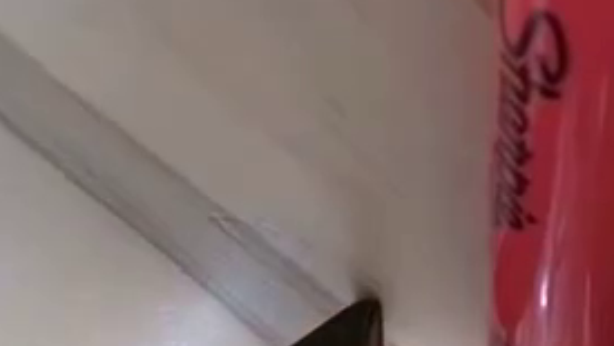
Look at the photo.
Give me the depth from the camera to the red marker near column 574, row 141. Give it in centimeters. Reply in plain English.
The red marker near column 574, row 141 appears at a camera distance of 6.8 cm.
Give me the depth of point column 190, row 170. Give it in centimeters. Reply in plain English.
Point column 190, row 170 appears at a camera distance of 9.4 cm.
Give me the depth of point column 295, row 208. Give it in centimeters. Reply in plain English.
Point column 295, row 208 appears at a camera distance of 9.5 cm.
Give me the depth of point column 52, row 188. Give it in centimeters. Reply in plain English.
Point column 52, row 188 appears at a camera distance of 9.9 cm.
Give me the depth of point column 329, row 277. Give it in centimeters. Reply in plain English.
Point column 329, row 277 appears at a camera distance of 10.2 cm.
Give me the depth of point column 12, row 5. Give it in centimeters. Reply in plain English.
Point column 12, row 5 appears at a camera distance of 8.4 cm.
